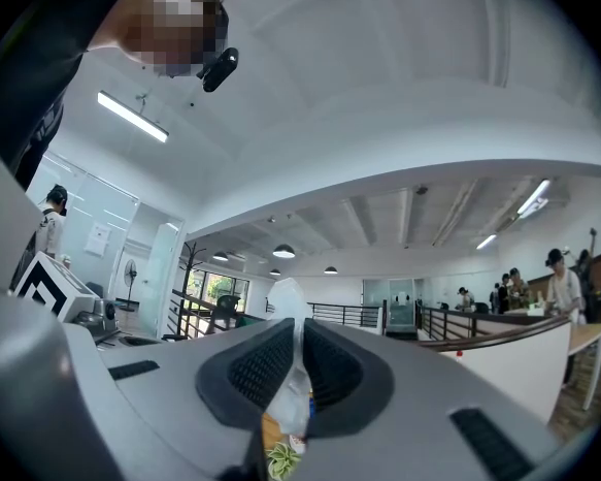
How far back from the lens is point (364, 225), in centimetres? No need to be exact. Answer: approx. 482 centimetres
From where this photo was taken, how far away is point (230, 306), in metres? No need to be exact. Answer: approx. 1.34 metres
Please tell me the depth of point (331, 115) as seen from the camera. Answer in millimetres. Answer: approx. 1676 millimetres
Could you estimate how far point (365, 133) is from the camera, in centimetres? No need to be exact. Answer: approx. 130 centimetres
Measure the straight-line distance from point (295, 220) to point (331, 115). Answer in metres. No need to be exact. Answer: approx. 3.34 metres
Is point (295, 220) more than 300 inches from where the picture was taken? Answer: no
